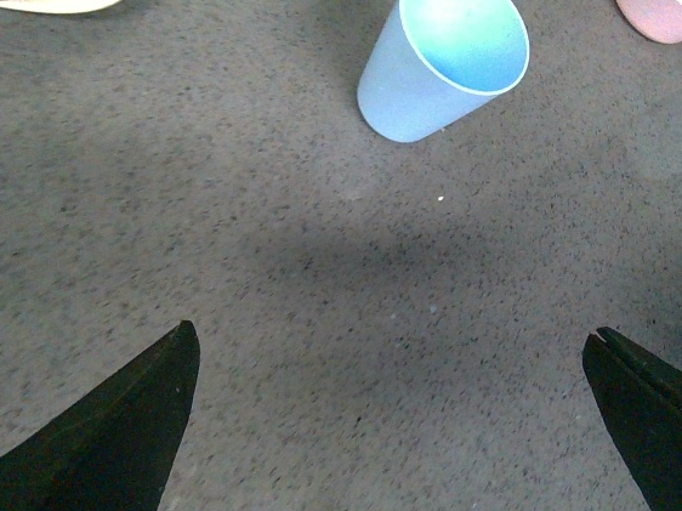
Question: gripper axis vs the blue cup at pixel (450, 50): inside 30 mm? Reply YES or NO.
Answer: NO.

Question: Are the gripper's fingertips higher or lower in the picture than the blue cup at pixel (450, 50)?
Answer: Lower.

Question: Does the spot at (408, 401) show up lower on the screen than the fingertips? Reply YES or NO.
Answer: YES.

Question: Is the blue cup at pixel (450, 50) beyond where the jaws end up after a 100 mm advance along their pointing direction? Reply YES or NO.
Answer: YES.

